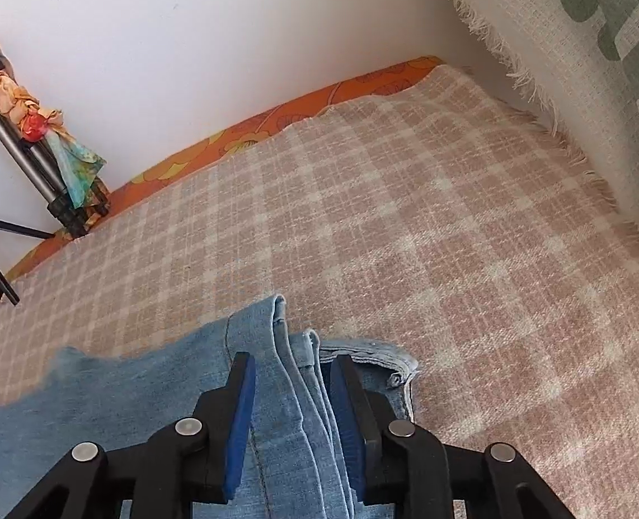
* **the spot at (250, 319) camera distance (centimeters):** 15.8
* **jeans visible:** yes
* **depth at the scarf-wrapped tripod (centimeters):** 27.5
